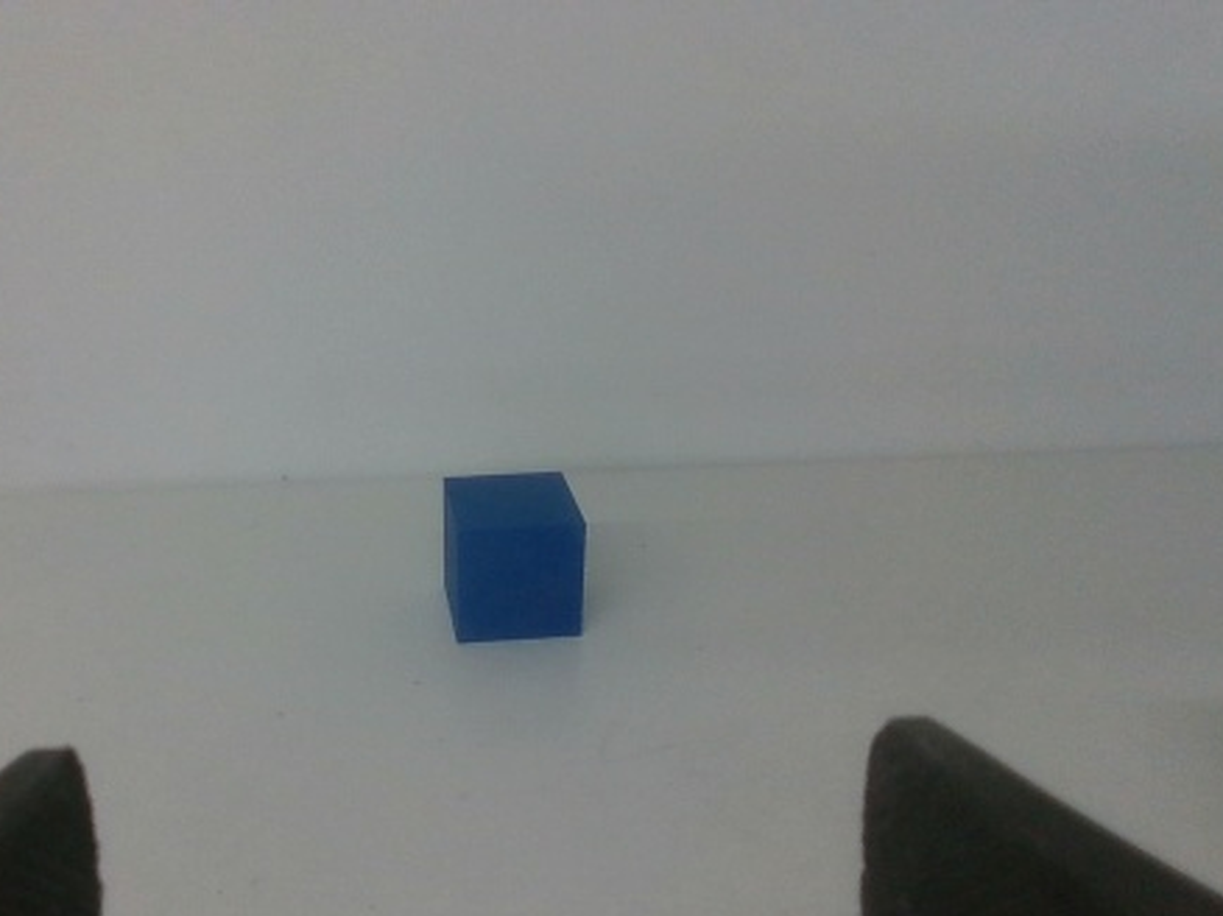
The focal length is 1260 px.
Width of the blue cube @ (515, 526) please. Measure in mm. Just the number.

54

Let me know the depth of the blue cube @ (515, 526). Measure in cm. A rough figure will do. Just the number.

48

